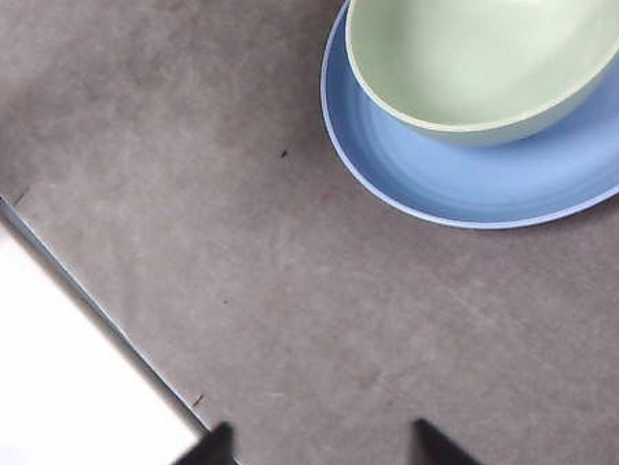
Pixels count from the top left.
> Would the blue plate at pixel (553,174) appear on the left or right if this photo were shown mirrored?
Left
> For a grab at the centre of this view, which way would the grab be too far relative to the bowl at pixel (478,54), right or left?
Left
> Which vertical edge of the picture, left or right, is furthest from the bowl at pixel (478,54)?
Left
